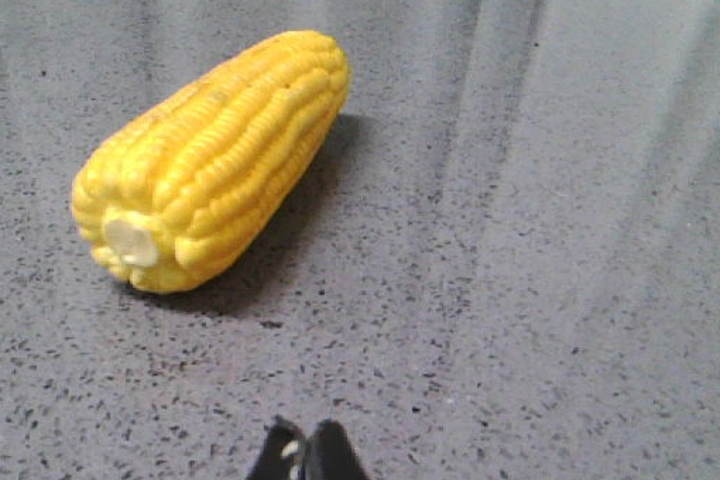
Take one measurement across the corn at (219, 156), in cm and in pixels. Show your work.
Physical size ≈ 5.0 cm
Edges: (178, 92), (263, 225)
Apparent size = √((263 − 178)² + (225 − 92)²) = 158 px
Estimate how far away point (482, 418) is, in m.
0.18
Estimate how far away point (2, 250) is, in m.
0.23
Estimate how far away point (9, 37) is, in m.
0.38
